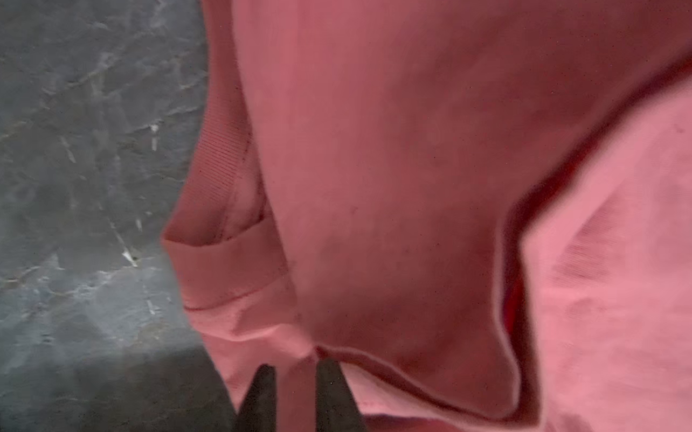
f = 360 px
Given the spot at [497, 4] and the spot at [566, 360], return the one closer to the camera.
spot at [497, 4]
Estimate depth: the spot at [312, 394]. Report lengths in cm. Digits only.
11.6
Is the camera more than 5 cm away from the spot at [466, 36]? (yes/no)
yes
